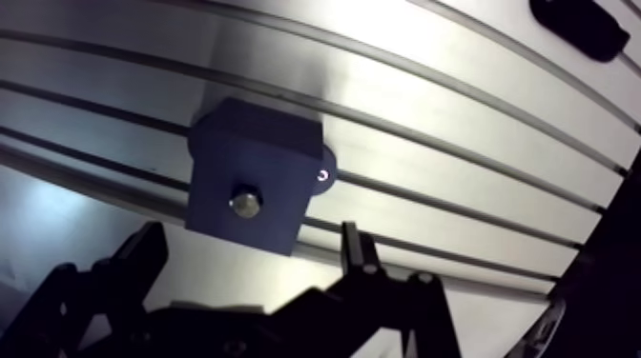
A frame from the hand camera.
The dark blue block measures 0.073 m across.
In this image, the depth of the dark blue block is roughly 0.205 m.
